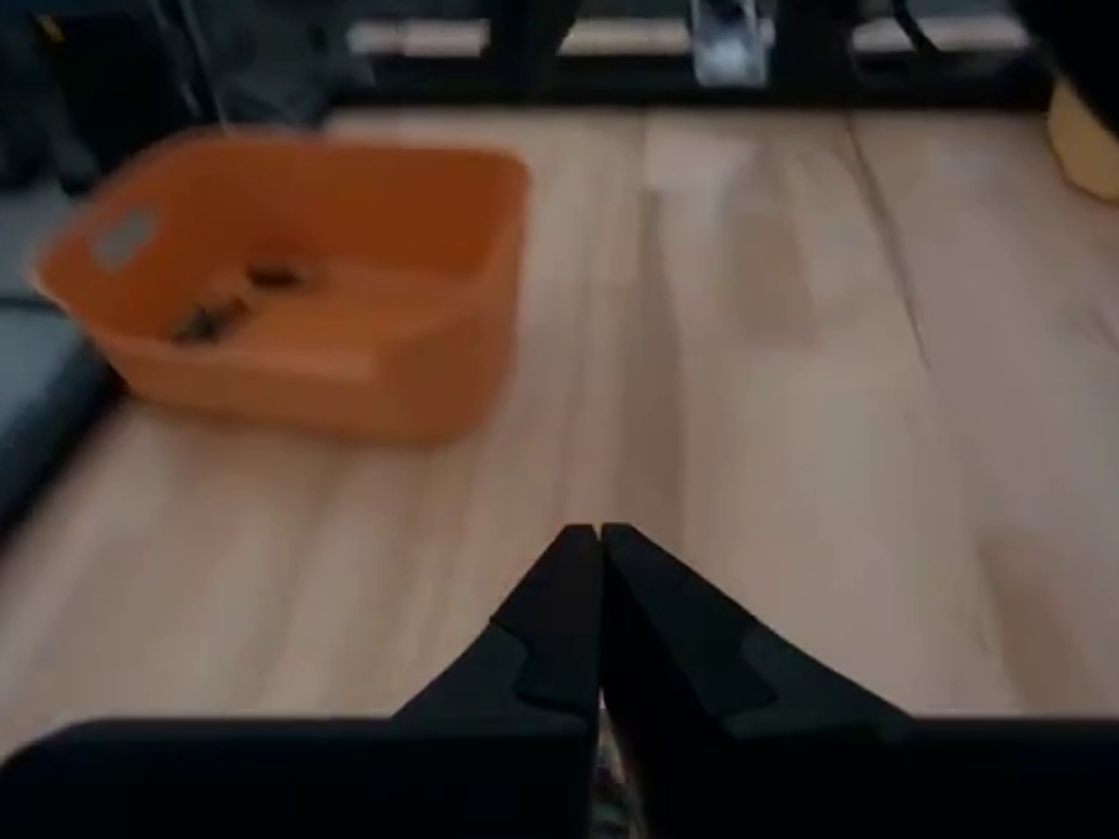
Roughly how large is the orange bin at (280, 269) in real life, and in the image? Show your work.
Physical size ≈ 20.6 cm
Opposite edges: (41, 258), (512, 303)
Size in pixels = √((512 - 41)² + (303 - 258)²) = 473 px
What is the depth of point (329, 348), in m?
0.39
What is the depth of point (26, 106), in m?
2.27
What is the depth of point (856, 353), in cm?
36.4
